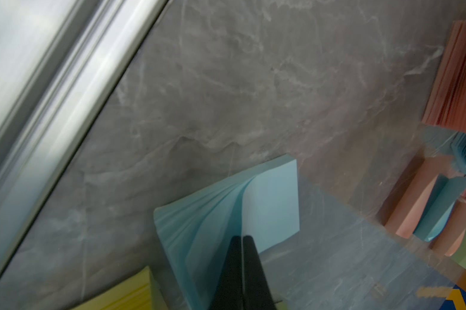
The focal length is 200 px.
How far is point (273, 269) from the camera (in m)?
0.146
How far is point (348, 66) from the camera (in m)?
0.122
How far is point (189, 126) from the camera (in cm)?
9.1
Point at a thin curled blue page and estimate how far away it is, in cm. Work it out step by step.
Location: (249, 204)
Edge pixels: (171, 265), (298, 210)
Size in the image = √((298 - 171)² + (265 - 210)²) = 138 px
True size ≈ 8.0 cm
Distance = focal length · true size / size in the image = 200 · 8.0 / 138 = 11.6 cm
